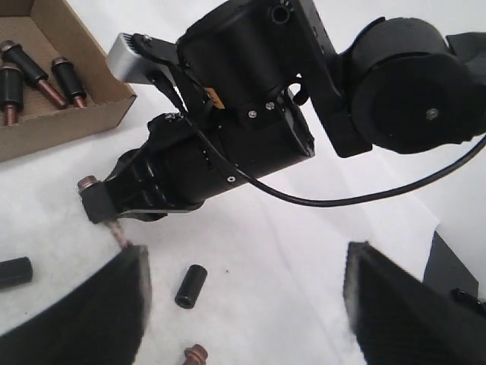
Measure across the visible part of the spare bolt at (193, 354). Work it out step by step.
Physical span ≈ 1.7 cm
Edge pixels: (184, 354), (207, 354)
Span in pixels = 207 − 184 = 23 px
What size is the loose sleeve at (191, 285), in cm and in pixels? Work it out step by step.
Physical span ≈ 3.6 cm
Edge pixels: (182, 307), (200, 265)
Span in pixels = √((200 − 182)² + (307 − 265)²) = 46 px
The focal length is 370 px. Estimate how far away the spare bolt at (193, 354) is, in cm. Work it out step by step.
Distance = focal length × physical span ÷ span in pixels = 370 × 1.7 ÷ 23 = 27.3 cm
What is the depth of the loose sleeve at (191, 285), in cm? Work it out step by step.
Distance = focal length × physical span ÷ span in pixels = 370 × 3.6 ÷ 46 = 29.0 cm
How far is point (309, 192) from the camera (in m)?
0.488
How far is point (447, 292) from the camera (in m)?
0.553
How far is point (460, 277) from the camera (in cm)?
60.3
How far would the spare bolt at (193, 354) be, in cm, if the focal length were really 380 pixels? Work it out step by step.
Distance = focal length × physical span ÷ span in pixels = 380 × 1.7 ÷ 23 = 28.1 cm
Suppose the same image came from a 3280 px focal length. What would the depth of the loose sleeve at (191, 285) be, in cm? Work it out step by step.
Distance = focal length × physical span ÷ span in pixels = 3280 × 3.6 ÷ 46 = 256.7 cm
